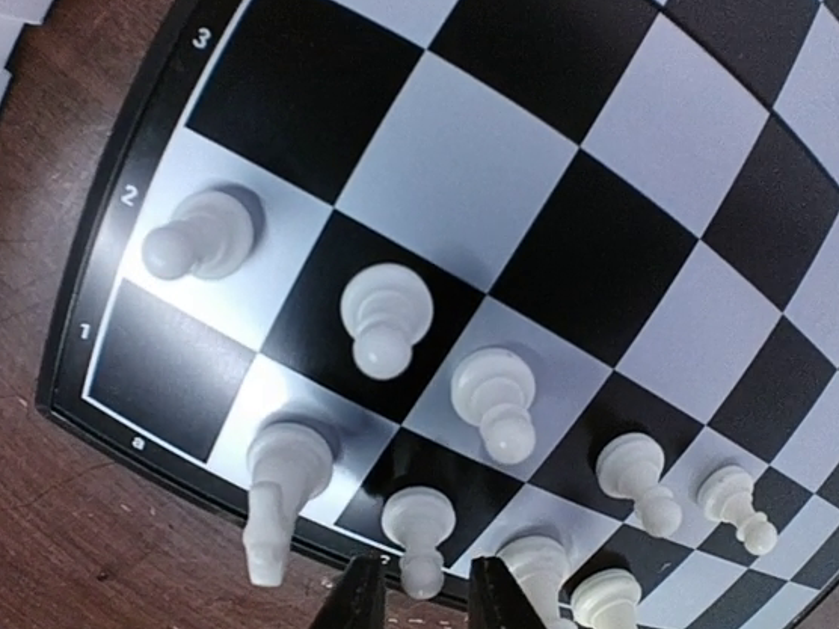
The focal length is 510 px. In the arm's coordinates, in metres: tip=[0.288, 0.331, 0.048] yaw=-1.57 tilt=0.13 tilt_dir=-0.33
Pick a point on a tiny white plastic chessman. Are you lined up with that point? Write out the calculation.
Tiny white plastic chessman: pixel (418, 519)
Where the gripper would land: (425, 582)
Gap right in the image ≈ -0.001 m
Gap up in the image ≈ 0.009 m
Image right, in the arm's axes = (cos(yaw), sin(yaw)) = (cos(-1.57), sin(-1.57)) = (0.001, -1.000)
Image up, in the arm's axes = (-sin(yaw), cos(yaw)) = (1.000, 0.001)
Move = gap right · image right + gap up · image up = -0.001 · (0.001, -1.000) + 0.009 · (1.000, 0.001) = (0.009, 0.001) m
Goal = tip + move = (0.288, 0.331) + (0.009, 0.001) = (0.297, 0.332) m
Length of the move = √(0.009² + 0.001²) = 0.009 m
Lined up (within 0.02 m)? 0.009 < 0.02, so yes
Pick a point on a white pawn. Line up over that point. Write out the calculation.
White pawn: pixel (630, 466)
Where the gripper would land: (425, 582)
Gap right in the image ≈ 0.045 m
Gap up in the image ≈ 0.017 m
Image right, in the arm's axes = (cos(yaw), sin(yaw)) = (cos(-1.57), sin(-1.57)) = (0.001, -1.000)
Image up, in the arm's axes = (-sin(yaw), cos(yaw)) = (1.000, 0.001)
Move = gap right · image right + gap up · image up = 0.045 · (0.001, -1.000) + 0.017 · (1.000, 0.001) = (0.017, -0.045) m
Goal = tip + move = (0.288, 0.331) + (0.017, -0.045) = (0.305, 0.286) m
Length of the move = √(0.017² + (-0.045)²) = 0.048 m
Already lined up (within 0.02 m)? 0.048 ≥ 0.02, so no
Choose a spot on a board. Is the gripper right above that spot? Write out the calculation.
Board: pixel (623, 160)
Where the gripper would land: (425, 582)
Gap right in the image ≈ 0.038 m
Gap up in the image ≈ 0.079 m
Image right, in the arm's axes = (cos(yaw), sin(yaw)) = (cos(-1.57), sin(-1.57)) = (0.001, -1.000)
Image up, in the arm's axes = (-sin(yaw), cos(yaw)) = (1.000, 0.001)
Move = gap right · image right + gap up · image up = 0.038 · (0.001, -1.000) + 0.079 · (1.000, 0.001) = (0.079, -0.038) m
Goal = tip + move = (0.288, 0.331) + (0.079, -0.038) = (0.367, 0.293) m
Length of the move = √(0.079² + (-0.038)²) = 0.088 m
Lined up (within 0.02 m)? 0.088 ≥ 0.02, so no
